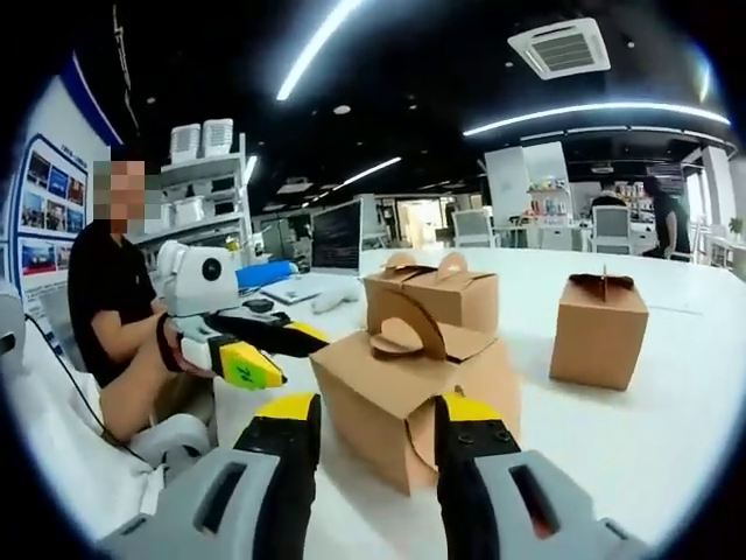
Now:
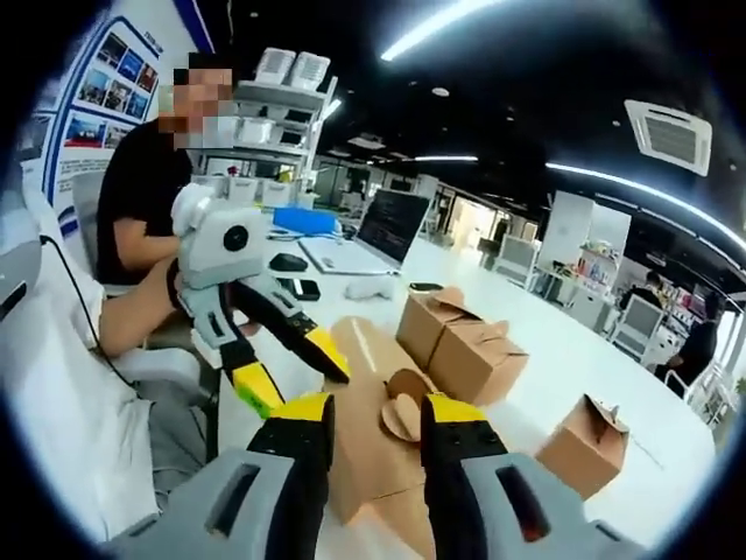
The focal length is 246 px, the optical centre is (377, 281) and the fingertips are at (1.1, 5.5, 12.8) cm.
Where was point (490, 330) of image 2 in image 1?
[445, 269]
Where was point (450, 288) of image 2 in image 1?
[398, 255]
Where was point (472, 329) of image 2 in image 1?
[430, 276]
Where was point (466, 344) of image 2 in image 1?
[427, 288]
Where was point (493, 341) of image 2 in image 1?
[453, 276]
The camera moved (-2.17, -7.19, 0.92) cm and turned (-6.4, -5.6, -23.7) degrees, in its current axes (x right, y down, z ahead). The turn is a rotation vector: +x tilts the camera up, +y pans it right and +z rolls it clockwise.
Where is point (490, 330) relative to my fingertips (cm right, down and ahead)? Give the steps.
Match in image 1: (445, 269)
Lens distortion: too large to triangulate
Depth ≈ 29.0 cm
Right of the camera ≈ 14.6 cm
Down from the camera ≈ 6.4 cm
From the fingertips = (right, down, depth) - fingertips = (14.6, 6.4, 29.0) - (1.1, 5.5, 12.8) = (13.5, 0.9, 16.2) cm
Between the fingers? no
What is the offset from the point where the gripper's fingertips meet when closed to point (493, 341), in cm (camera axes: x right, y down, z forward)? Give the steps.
Match in image 1: (453, 276)
Lens distortion: too large to triangulate
Depth ≈ 29.5 cm
Right of the camera ≈ 15.5 cm
Down from the camera ≈ 8.0 cm
From the fingertips = (right, down, depth) - fingertips = (15.5, 8.0, 29.5) - (1.1, 5.5, 12.8) = (14.4, 2.5, 16.7) cm
Between the fingers? no
